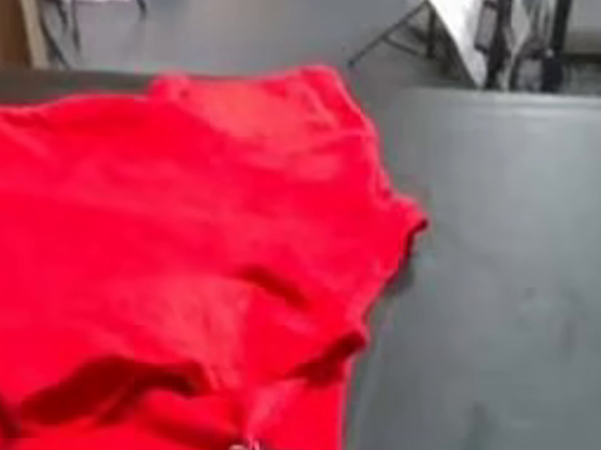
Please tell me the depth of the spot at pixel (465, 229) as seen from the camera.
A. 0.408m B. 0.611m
A.
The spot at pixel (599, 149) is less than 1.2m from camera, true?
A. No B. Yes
B.
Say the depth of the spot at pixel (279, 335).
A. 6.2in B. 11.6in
B.
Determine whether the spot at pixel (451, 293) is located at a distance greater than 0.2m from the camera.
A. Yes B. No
A.
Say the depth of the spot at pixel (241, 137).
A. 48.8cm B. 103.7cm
A.
